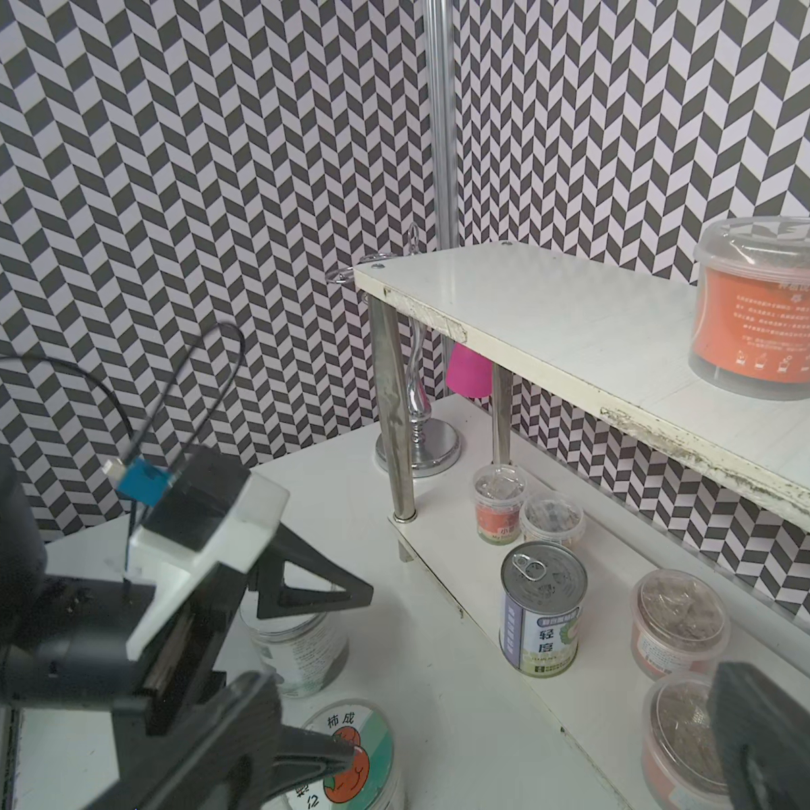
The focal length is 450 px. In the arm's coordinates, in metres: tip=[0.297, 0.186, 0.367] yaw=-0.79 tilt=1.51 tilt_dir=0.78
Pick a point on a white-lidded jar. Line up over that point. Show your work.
White-lidded jar: pixel (678, 609)
Going straight down, the gripper lands at: (471, 698)
Error right in the image ≈ 0.179 m
Error up in the image ≈ 0.205 m
Image right, in the arm's axes = (cos(yaw), sin(yaw)) = (cos(-0.79), sin(-0.79)) = (0.704, -0.710)
Image up, in the arm's axes = (-sin(yaw), cos(yaw)) = (0.710, 0.704)
Move = error right * image right + error up * image up = 0.179 * (0.704, -0.710) + 0.205 * (0.710, 0.704) = (0.272, 0.017) m
New position = tip + move = (0.297, 0.186) + (0.272, 0.017) = (0.569, 0.203) m
Length of the move = sqrt(0.272^2 + 0.017^2) = 0.273 m
Lined up to begin with (within 0.02 m)? 0.273 >= 0.02, so no
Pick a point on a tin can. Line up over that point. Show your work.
Tin can: pixel (543, 572)
Going straight down, the gripper lands at: (471, 698)
Error right in the image ≈ 0.066 m
Error up in the image ≈ 0.226 m
Image right, in the arm's axes = (cos(yaw), sin(yaw)) = (cos(-0.79), sin(-0.79)) = (0.704, -0.710)
Image up, in the arm's axes = (-sin(yaw), cos(yaw)) = (0.710, 0.704)
Move = error right * image right + error up * image up = 0.066 * (0.704, -0.710) + 0.226 * (0.710, 0.704) = (0.207, 0.112) m
New position = tip + move = (0.297, 0.186) + (0.207, 0.112) = (0.504, 0.298) m
Length of the move = sqrt(0.207^2 + 0.112^2) = 0.235 m
Lined up to begin with (within 0.02 m)? 0.235 >= 0.02, so no
